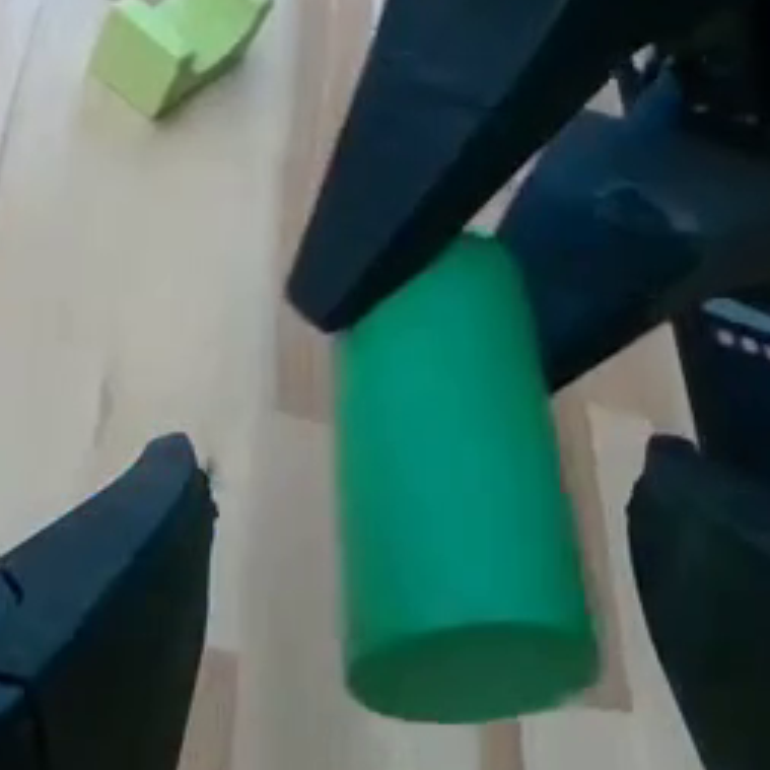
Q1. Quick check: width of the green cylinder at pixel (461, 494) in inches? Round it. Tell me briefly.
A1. Just about 1 in.

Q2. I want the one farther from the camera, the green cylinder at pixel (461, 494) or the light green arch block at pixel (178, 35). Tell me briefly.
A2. The light green arch block, by depth.

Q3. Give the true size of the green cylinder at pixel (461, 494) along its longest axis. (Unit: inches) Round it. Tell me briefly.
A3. 2 in, roughly.

